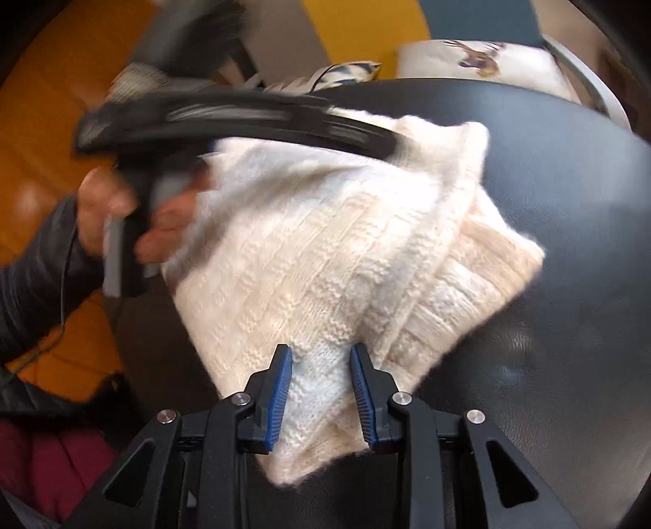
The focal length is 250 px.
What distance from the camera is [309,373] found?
0.413ft

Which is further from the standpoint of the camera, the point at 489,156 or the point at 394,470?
the point at 489,156

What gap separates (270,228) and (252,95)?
85 millimetres

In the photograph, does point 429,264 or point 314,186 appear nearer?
point 429,264

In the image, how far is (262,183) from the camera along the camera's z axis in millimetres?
173

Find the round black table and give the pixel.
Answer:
[570,195]

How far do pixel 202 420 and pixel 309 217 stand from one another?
123 millimetres

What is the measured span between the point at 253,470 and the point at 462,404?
0.177m

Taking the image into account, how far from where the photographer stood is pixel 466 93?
0.236m

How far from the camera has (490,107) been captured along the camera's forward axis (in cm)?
20.9

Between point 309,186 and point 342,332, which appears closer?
point 342,332

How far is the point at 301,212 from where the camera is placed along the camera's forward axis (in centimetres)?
15.3

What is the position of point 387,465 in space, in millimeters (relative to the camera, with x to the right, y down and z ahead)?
(45, 123, 132)

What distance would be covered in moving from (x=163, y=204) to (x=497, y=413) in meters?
0.233

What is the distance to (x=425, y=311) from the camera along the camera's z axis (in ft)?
0.387

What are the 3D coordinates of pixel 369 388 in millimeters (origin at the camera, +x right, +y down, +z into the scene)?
(19, 40, 88)

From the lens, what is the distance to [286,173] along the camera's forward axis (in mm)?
170

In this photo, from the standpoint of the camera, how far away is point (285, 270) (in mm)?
144
